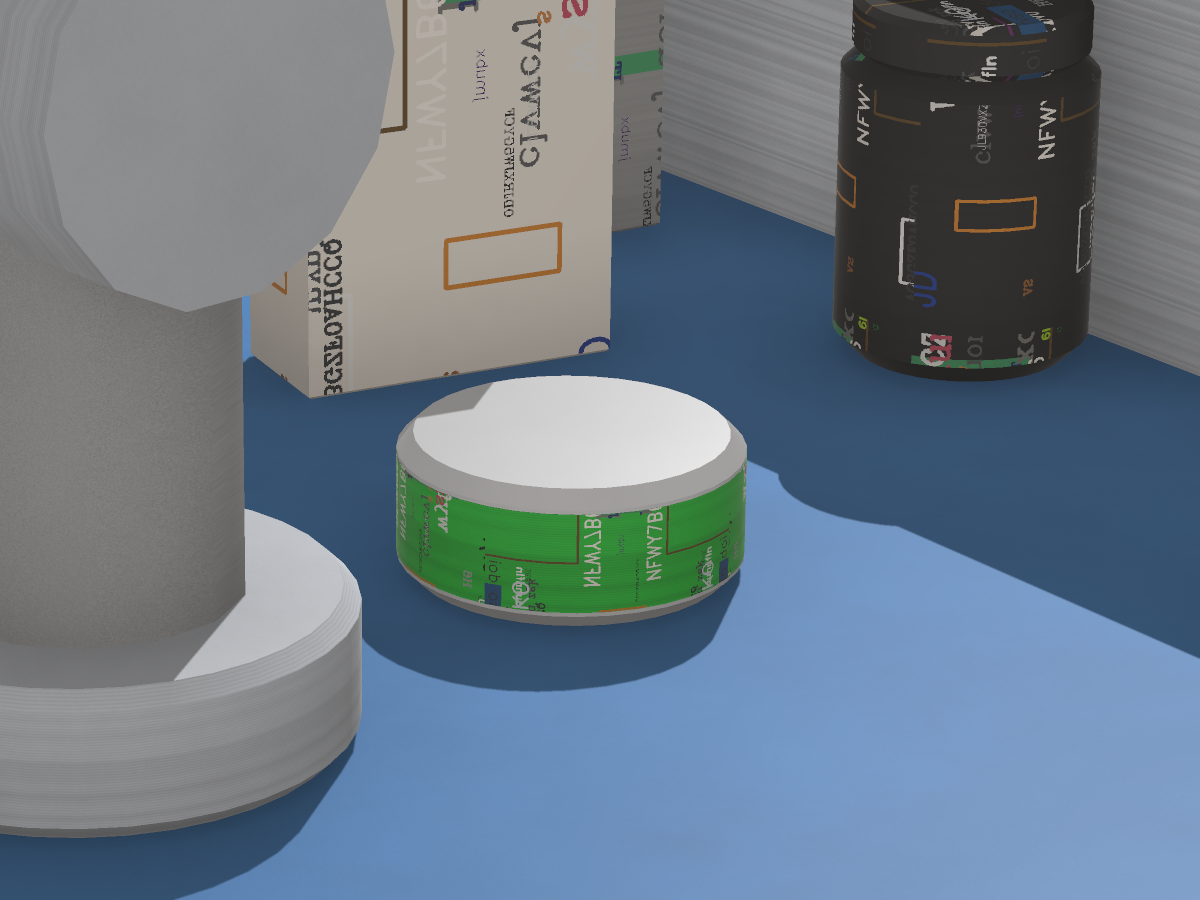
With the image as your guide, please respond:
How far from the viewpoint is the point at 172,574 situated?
1113mm

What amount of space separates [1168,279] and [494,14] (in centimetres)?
19.8

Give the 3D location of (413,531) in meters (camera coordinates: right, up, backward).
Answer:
(-0.045, -0.020, -1.228)

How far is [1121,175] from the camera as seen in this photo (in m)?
1.390

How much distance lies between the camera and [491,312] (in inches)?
54.06

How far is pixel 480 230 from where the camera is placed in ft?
4.472

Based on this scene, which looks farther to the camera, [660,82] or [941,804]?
[660,82]

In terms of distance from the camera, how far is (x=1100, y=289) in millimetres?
1406

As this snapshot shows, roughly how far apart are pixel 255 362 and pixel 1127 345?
238 millimetres

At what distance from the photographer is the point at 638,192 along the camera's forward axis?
58.61 inches

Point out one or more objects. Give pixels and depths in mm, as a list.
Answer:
- can [570, 500]: 1202 mm

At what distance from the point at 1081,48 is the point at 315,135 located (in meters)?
0.332

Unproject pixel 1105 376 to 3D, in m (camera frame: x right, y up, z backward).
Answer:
(0.136, 0.020, -1.382)

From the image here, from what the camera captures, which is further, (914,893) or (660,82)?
(660,82)

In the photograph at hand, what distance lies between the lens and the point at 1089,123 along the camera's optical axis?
1.364 metres

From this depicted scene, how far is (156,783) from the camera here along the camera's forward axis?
3.602 ft

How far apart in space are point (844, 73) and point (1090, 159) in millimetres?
70

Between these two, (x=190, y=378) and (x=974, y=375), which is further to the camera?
(x=974, y=375)
